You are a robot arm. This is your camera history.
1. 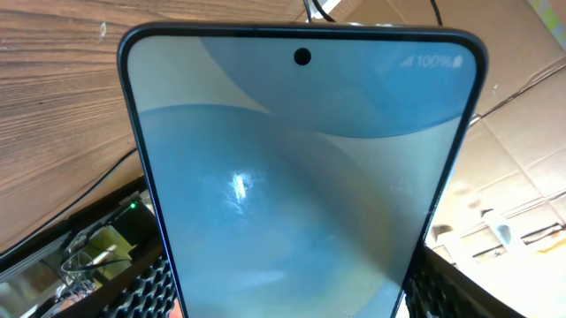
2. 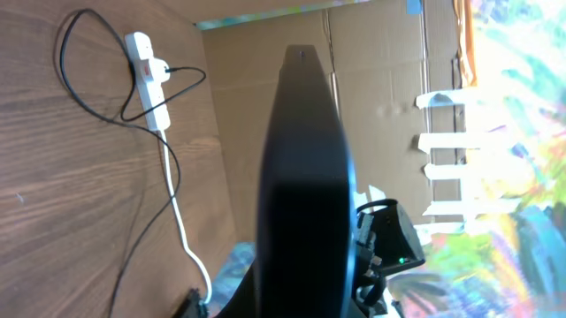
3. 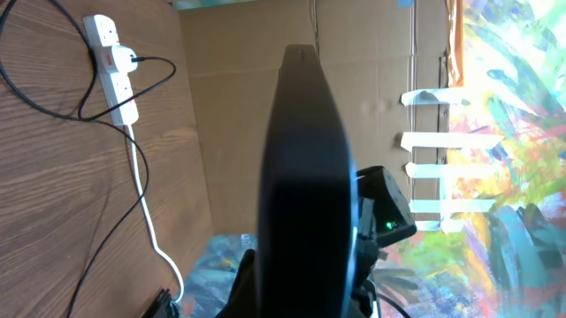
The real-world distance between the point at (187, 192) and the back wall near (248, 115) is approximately 32.9 cm.
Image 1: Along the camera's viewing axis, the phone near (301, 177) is 7.1 cm out.
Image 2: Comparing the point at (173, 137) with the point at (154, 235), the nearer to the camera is the point at (154, 235).
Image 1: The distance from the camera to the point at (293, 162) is 6.9 cm.
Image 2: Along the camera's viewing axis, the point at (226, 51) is 102.4 cm out.
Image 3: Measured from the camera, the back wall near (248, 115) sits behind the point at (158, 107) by 24.2 cm.
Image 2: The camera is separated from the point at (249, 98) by 104.7 cm.
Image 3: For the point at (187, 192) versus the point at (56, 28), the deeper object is the point at (187, 192).
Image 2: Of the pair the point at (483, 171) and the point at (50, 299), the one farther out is the point at (483, 171).
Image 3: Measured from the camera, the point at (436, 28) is 90.9 cm away.
